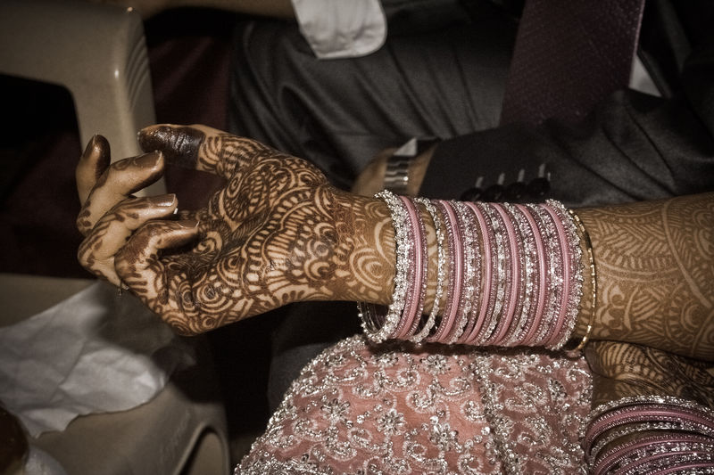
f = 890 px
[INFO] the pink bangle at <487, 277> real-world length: 6.5 cm.
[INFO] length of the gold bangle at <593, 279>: 6.6 cm.
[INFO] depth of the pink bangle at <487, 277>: 40.6 cm.
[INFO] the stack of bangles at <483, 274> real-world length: 11.0 cm.
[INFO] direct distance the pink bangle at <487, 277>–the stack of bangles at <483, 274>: 0.3 cm.
